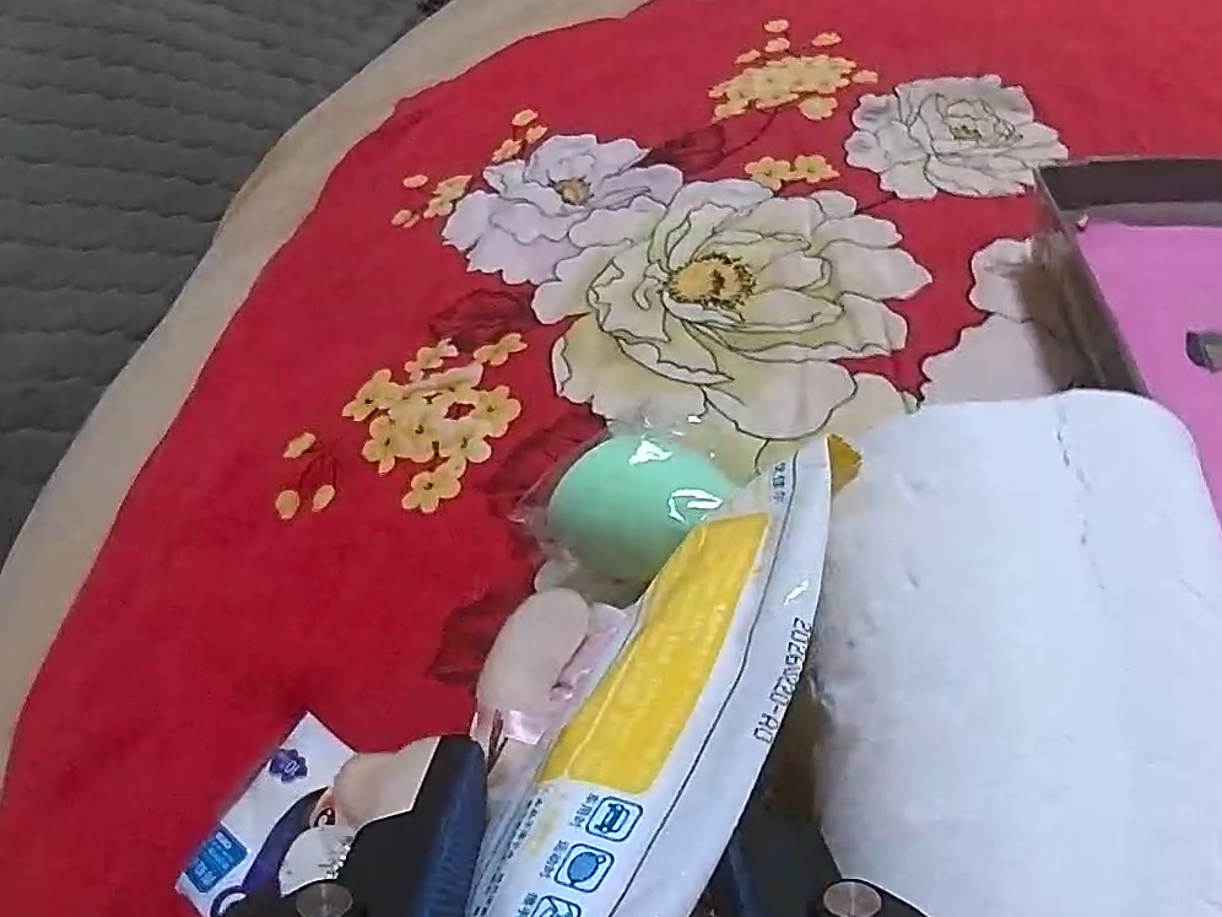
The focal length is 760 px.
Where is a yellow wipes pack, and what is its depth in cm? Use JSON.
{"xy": [611, 831], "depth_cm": 8.9}
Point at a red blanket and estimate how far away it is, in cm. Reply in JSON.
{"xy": [741, 204], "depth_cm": 32.0}
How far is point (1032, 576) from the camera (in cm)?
10.1
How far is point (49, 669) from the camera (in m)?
0.32
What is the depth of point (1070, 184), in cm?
20.2
